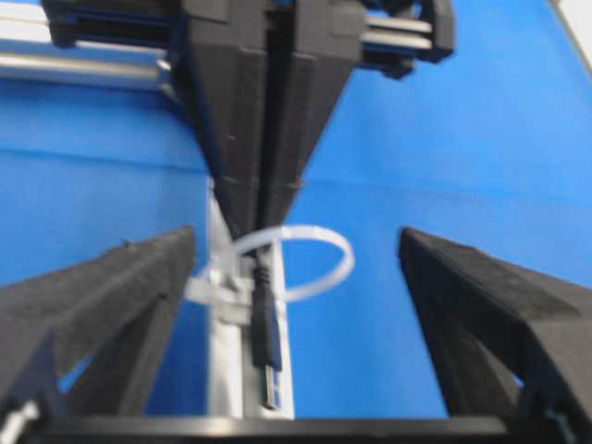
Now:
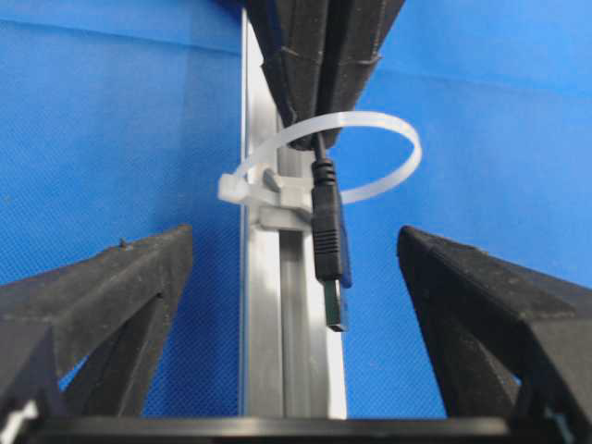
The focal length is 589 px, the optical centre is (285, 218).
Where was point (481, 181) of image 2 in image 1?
hidden
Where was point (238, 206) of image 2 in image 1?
[202, 305]
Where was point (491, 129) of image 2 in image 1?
[423, 230]
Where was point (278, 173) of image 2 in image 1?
[238, 276]
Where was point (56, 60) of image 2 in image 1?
[51, 181]
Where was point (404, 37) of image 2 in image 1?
[348, 153]
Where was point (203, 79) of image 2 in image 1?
[176, 193]
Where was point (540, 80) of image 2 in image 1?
[465, 187]
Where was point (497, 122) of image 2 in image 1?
[428, 224]
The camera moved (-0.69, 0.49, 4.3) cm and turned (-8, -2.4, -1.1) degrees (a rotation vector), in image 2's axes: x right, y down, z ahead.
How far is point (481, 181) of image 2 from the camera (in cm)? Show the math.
Match in image 1: hidden, so can't triangulate
Depth ≈ 25.7 cm
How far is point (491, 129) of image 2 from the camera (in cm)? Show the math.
Match in image 1: (423, 230)
Lens distortion: small
With the camera's turn undone = (423, 230) rotated by (8, 2.4, 1.1) degrees = (451, 150)
Parallax in x = 451 - 491 = -40 px
Pixels from centre = 451 - 285 = 166 px
Depth = (focal length × move right - pixels from centre × move ahead) / parallax = (589 × (-0.69) - 166 × 4.3) / (-40) = (-406.41 - 713.8) / (-40) = -1120.21 / (-40) = 28.0 cm
